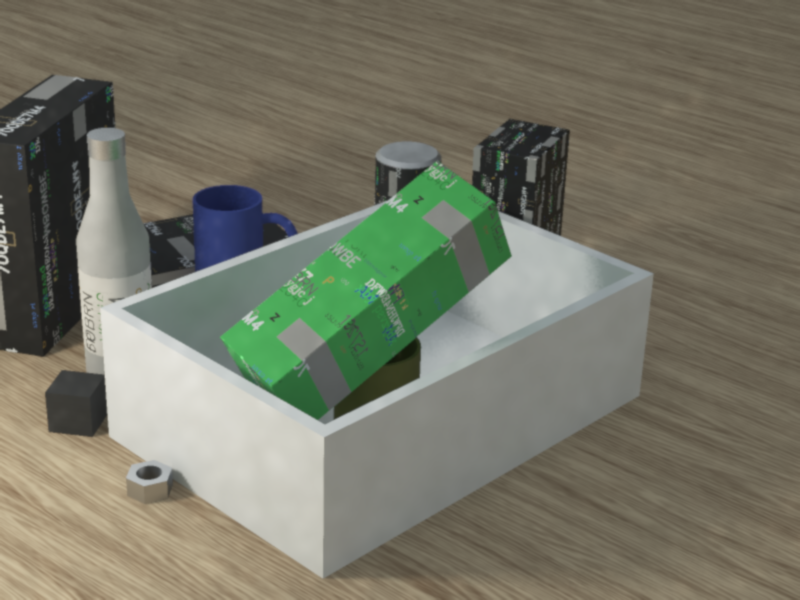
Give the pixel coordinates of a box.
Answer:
(371, 293)

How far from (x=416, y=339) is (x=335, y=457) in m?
0.191

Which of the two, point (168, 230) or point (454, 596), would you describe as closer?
point (454, 596)

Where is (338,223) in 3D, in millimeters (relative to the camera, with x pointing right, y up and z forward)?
(-55, 69, 1346)

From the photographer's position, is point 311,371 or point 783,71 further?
point 783,71

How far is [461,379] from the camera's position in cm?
112.2

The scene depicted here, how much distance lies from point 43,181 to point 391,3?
120.0 centimetres

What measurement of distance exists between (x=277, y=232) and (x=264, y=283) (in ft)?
0.945

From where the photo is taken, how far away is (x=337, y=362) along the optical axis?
1125mm

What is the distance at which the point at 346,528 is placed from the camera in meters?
1.082

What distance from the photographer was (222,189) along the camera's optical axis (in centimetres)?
146.3

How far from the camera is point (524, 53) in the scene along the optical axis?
2195 mm

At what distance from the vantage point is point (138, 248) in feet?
4.090

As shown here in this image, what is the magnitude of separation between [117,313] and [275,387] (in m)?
0.166

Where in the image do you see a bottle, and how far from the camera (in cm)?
(109, 241), 123.4 cm

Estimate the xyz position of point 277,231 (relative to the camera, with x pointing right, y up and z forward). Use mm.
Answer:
(-129, 72, 1581)

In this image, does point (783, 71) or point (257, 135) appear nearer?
point (257, 135)

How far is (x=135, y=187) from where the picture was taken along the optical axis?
171.1cm

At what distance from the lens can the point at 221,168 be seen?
5.803 feet
